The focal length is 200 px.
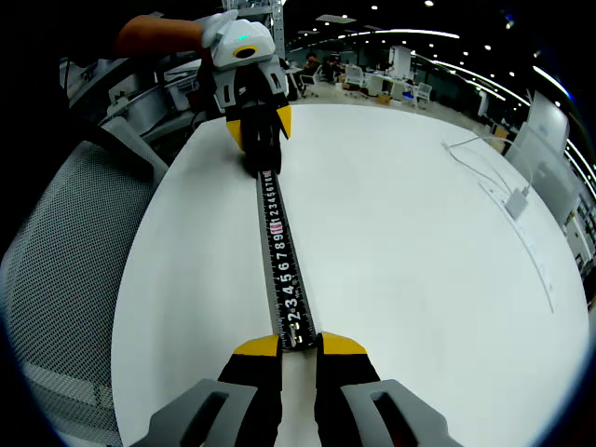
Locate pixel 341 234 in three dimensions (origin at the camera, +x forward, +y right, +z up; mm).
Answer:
(183, 38, 3)

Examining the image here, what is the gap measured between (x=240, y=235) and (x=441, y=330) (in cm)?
20.4

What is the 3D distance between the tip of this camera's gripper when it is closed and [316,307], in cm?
1.8

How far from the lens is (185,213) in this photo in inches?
8.33

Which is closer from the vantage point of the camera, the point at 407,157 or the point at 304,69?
the point at 407,157

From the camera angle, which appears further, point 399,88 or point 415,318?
point 399,88

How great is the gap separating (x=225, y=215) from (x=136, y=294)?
13.3cm

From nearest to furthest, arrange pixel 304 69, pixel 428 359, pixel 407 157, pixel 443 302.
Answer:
pixel 428 359, pixel 443 302, pixel 407 157, pixel 304 69

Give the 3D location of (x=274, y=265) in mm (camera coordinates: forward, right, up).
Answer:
(153, -21, -23)

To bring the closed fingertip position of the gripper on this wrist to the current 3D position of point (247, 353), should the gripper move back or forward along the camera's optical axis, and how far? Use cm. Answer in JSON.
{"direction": "back", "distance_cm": 4.9}

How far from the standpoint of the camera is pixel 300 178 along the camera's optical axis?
23.9 cm

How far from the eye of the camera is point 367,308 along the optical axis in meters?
0.137

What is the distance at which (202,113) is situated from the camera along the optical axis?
32.44 inches

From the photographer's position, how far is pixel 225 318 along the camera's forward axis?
5.32 inches

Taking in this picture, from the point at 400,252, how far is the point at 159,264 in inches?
9.47

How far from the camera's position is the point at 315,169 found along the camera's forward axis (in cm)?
25.1

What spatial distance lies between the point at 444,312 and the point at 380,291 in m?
0.067

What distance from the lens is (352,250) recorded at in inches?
6.75

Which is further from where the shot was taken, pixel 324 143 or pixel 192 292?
pixel 324 143

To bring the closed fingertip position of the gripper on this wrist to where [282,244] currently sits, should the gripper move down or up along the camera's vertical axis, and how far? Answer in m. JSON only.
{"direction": "up", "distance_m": 0.055}

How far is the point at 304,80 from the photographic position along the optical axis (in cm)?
263.2

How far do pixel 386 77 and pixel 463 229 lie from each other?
14.588ft

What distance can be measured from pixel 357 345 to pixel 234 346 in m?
0.088

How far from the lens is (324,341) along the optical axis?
0.091 m

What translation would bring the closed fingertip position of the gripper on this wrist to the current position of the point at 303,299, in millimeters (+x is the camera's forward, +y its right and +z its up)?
(8, -2, 18)

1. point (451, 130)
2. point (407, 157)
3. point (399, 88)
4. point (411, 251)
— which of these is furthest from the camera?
point (399, 88)

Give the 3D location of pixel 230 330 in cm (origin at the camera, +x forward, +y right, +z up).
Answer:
(12.9, -5.2, -6.9)
